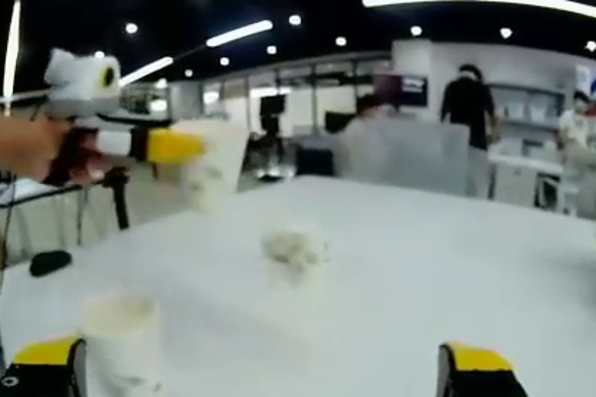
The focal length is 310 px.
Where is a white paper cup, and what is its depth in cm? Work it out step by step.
Position in the image: (209, 179)
Endpoints: (210, 120), (210, 210)
Apparent size = 210 - 120 = 90 px
Actual size ≈ 8.9 cm
Distance = focal length × actual size / apparent size = 310 × 8.9 / 90 = 30.7 cm
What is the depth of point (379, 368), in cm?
26.4
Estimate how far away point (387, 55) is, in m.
4.602
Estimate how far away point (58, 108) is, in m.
0.256
